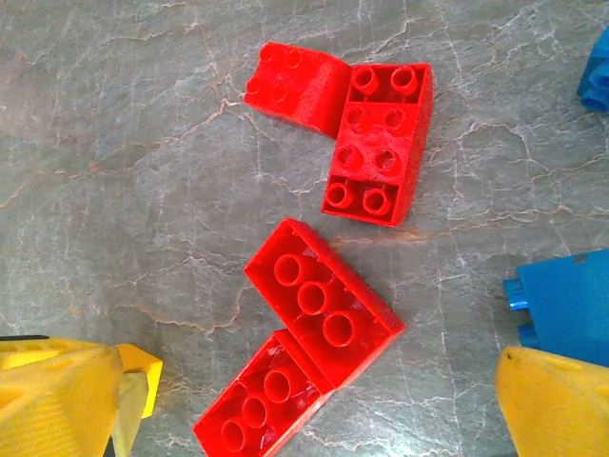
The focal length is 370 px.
(1) Give me the range from the camera to point (271,429). (Unit: cm)
Solution: ~15.4 centimeters
(2) Estimate the camera's range to point (294,56). (Unit: cm)
Solution: ~16.4 centimeters
(3) What is the Euclidean distance between point (294,56) and point (342,355)? (Unit: cm)
Solution: ~12.8 centimeters
(4) How far does the camera sit from point (182,256)? (Unit: cm)
Solution: ~21.4 centimeters
(5) Tell me the distance from the viewpoint to point (342,355). (Unit: cm)
Solution: ~14.2 centimeters
(6) What is the depth value of point (299,115)? (Unit: cm)
Solution: ~16.5 centimeters
(7) nearer the camera? point (200,281) or point (284,338)
Solution: point (284,338)
(8) Checking: how far is point (182,256) from point (200,281)? (Unit: cm)
Solution: ~2.0 centimeters
